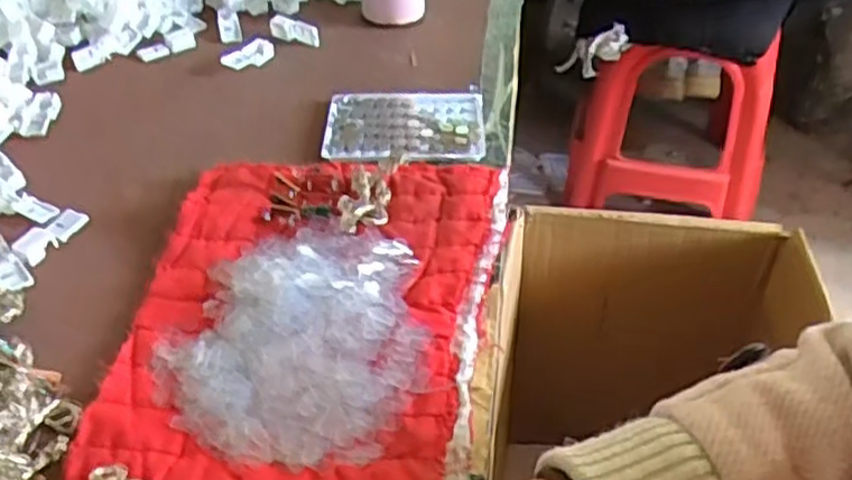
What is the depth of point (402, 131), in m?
0.648
